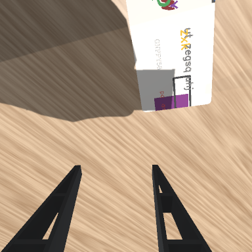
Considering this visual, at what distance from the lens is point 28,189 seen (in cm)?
23.5

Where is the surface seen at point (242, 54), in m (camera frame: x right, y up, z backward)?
(0.081, 0.049, -0.154)

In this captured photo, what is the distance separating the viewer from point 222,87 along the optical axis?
16.8 cm

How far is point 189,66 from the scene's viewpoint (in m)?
0.16

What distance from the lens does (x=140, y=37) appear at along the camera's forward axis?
0.492 feet

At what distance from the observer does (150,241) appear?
0.922ft

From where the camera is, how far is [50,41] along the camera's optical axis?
0.15m

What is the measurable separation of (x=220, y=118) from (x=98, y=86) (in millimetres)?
102

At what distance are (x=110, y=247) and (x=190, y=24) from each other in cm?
27.3

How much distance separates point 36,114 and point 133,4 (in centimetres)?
11.2

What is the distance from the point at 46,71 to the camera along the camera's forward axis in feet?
0.55

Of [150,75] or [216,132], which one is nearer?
[150,75]

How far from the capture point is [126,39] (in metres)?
0.15

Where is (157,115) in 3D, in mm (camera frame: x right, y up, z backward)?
(25, 9, -183)

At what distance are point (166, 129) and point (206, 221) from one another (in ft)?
0.45

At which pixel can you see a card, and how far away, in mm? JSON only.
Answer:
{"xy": [172, 51], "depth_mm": 154}
